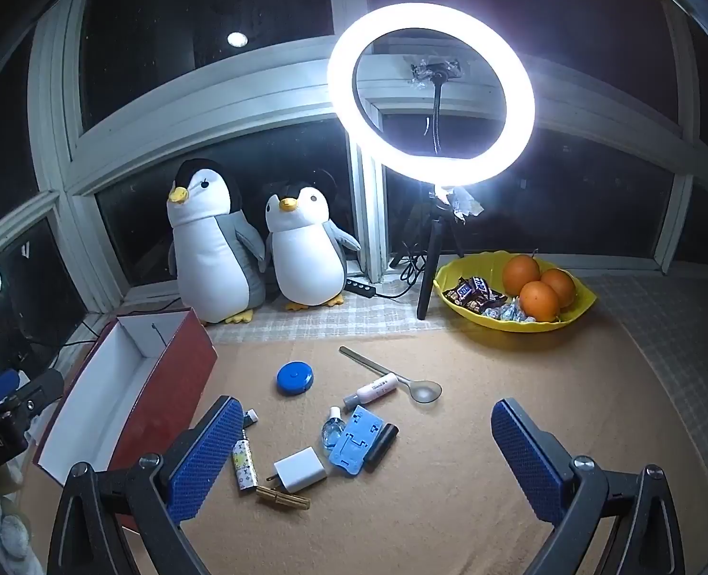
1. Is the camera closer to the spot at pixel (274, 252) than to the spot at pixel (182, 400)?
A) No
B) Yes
A)
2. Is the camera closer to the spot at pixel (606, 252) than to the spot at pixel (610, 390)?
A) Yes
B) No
B)
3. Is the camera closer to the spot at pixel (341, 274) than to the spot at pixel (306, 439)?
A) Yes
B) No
B)
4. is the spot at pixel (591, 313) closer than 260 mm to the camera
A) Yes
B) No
B)
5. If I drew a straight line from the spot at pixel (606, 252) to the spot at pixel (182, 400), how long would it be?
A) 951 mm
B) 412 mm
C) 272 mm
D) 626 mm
A)
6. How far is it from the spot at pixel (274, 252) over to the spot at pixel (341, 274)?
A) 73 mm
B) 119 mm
B)
